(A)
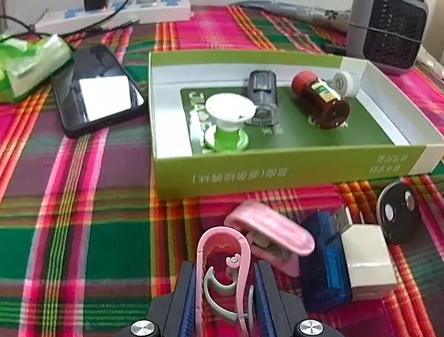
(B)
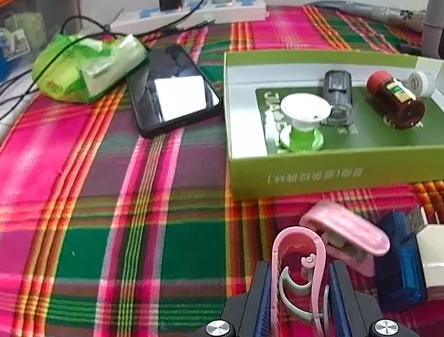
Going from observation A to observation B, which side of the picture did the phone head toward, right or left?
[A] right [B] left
A
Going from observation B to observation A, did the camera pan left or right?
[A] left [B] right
B
